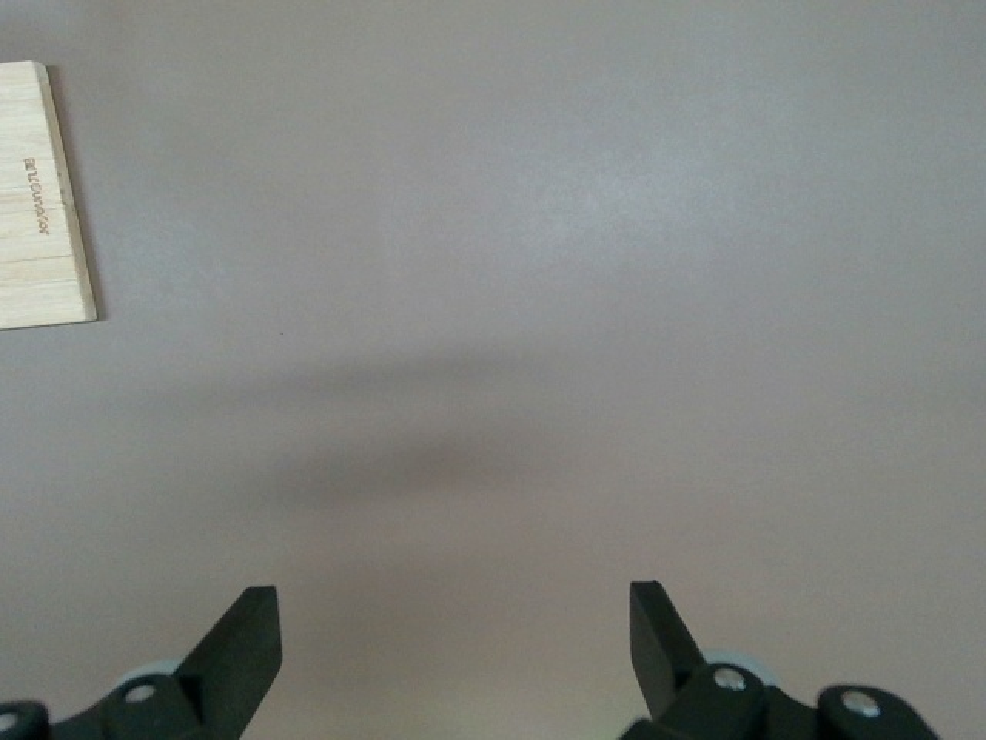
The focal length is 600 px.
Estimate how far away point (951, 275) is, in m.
0.546
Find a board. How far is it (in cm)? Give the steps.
Location: (46, 292)
Edge pixels: (47, 77), (47, 324)
Size in the image = 324 - 77 = 247 px
Physical size: about 22.6 cm
Distance = focal length * physical size / size in the image = 600 * 22.6 / 247 = 54.9 cm
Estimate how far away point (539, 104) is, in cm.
53.5
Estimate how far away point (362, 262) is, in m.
0.568
